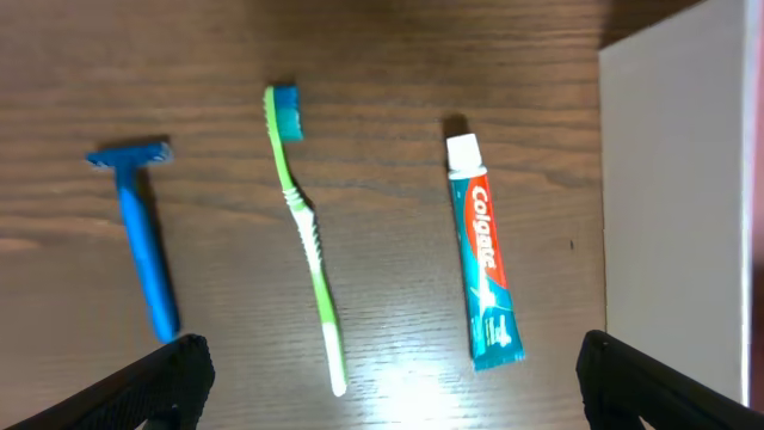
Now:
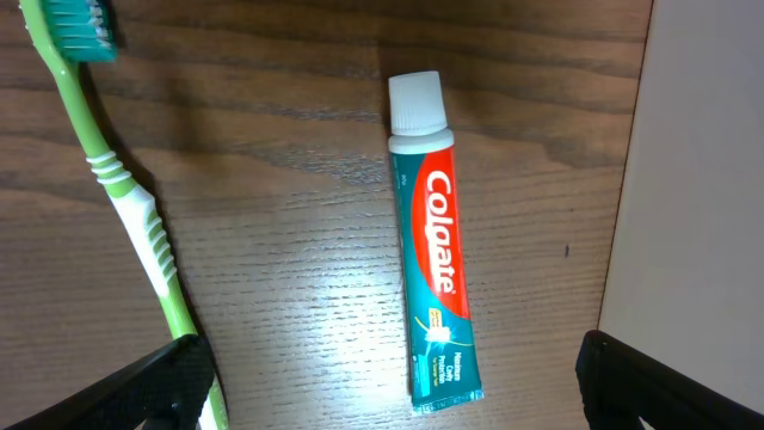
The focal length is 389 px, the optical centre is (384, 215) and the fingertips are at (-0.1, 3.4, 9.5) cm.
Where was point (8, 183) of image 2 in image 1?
[237, 208]
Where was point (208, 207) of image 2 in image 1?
[341, 219]
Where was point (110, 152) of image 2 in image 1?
[294, 187]
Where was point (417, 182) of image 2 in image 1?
[466, 194]
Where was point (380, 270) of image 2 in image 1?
[445, 260]
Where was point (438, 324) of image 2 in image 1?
[486, 290]
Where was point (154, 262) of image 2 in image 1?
[313, 250]
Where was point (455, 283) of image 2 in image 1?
[495, 261]
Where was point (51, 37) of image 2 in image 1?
[277, 128]
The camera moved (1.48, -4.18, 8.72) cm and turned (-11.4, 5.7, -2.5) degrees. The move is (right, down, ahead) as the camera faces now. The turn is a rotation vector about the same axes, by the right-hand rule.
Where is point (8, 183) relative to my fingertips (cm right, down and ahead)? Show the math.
Match in image 1: (237, 208)
Lens distortion: small
Corrected for the turn = (237, 208) rotated by (11.4, -5.7, 2.5) degrees = (188, 119)
Parallax in x = 188 − 8 = 180 px
Pixels from centre = 188 − 384 = -196 px
Depth = (focal length × move right − pixels from centre × move ahead) / parallax = (389 × 1.48 − (-196) × 8.72) / 180 = (575.72 − (-1709.12)) / 180 = 2284.84 / 180 = 12.7 cm
Right of the camera = (x − centre x) × depth / focal length = (8 − 384) × 12.7 / 389 = -12.3 cm
Down from the camera = (y − centre y) × depth / focal length = (183 − 215) × 12.7 / 389 = -1.0 cm
Offset = (right, down, depth) − fingertips = (-12.3, -1.0, 12.7) − (-0.1, 3.4, 9.5) = (-12.2, -4.4, 3.2) cm
Between the fingers? no
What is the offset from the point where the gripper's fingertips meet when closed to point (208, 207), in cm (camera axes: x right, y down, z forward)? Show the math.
Match in image 1: (341, 219)
Lens distortion: small
Corrected for the turn = (341, 219) rotated by (11.4, -5.7, 2.5) degrees = (302, 137)
Parallax in x = 302 − 208 = 94 px
Pixels from centre = 302 − 384 = -82 px
Depth = (focal length × move right − pixels from centre × move ahead) / parallax = (389 × 1.48 − (-82) × 8.72) / 94 = (575.72 − (-715.04)) / 94 = 1290.76 / 94 = 13.7 cm
Right of the camera = (x − centre x) × depth / focal length = (208 − 384) × 13.7 / 389 = -6.2 cm
Down from the camera = (y − centre y) × depth / focal length = (207 − 215) × 13.7 / 389 = -0.3 cm
Offset = (right, down, depth) − fingertips = (-6.2, -0.3, 13.7) − (-0.1, 3.4, 9.5) = (-6.1, -3.7, 4.2) cm
Between the fingers? no
